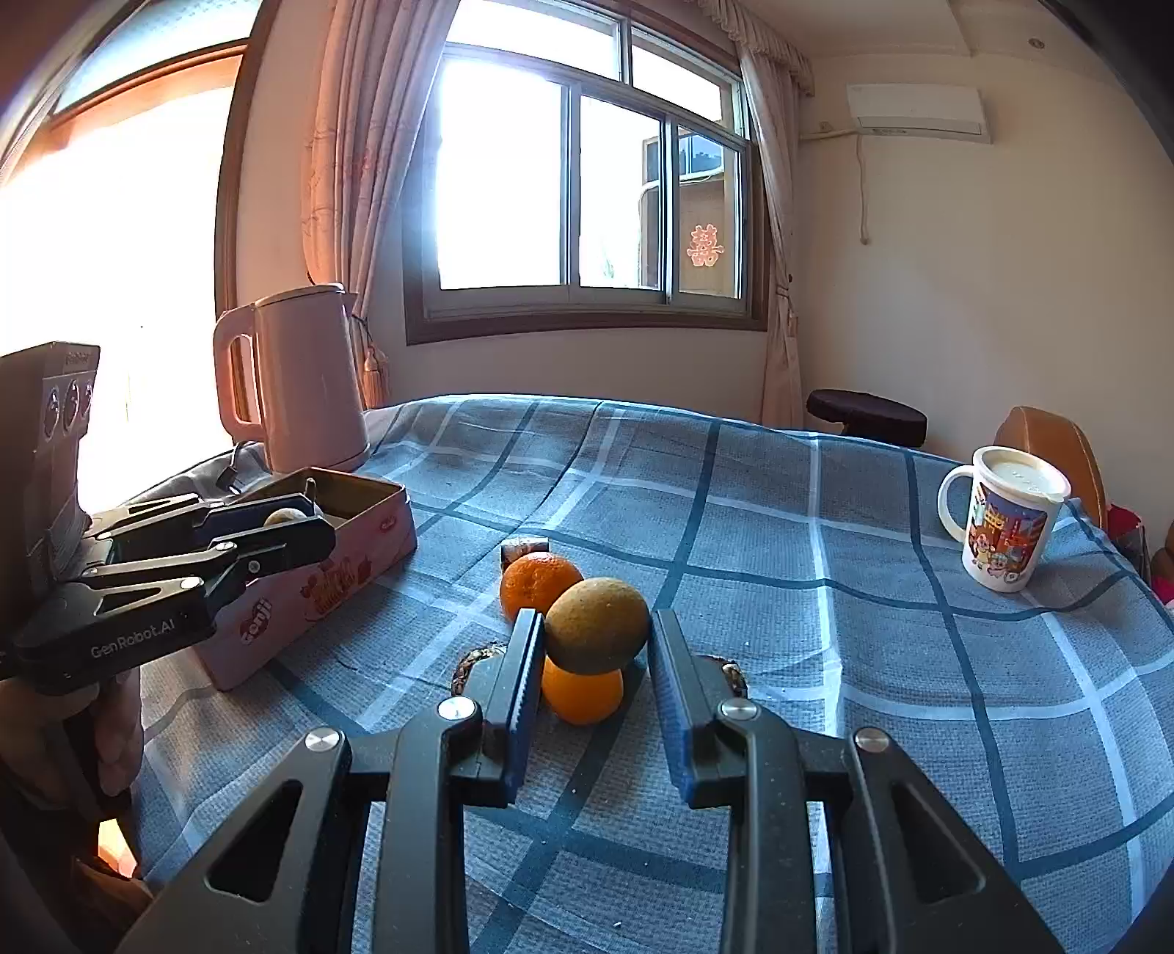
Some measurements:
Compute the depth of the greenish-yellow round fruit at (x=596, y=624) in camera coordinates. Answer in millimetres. 110 mm
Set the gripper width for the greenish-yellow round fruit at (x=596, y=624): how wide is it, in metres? 0.027 m
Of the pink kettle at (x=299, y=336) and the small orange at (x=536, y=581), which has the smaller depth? the small orange
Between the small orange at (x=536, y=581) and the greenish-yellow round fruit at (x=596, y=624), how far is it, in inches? 5.1 in
